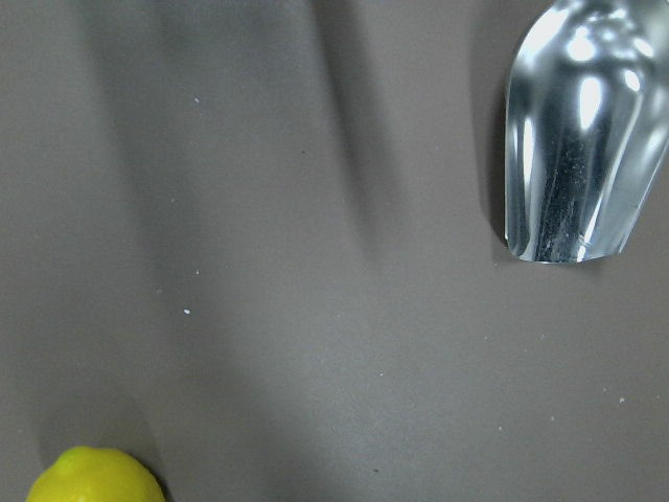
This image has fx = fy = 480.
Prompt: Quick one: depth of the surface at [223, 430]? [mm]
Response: 284

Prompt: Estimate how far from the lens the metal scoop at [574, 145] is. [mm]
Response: 261

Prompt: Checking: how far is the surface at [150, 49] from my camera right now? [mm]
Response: 263

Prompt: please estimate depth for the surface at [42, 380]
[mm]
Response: 274

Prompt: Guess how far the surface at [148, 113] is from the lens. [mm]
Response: 266

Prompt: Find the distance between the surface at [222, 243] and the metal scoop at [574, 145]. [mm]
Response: 201

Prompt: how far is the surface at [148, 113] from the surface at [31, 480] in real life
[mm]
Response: 221

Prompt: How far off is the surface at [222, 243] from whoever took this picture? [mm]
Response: 275

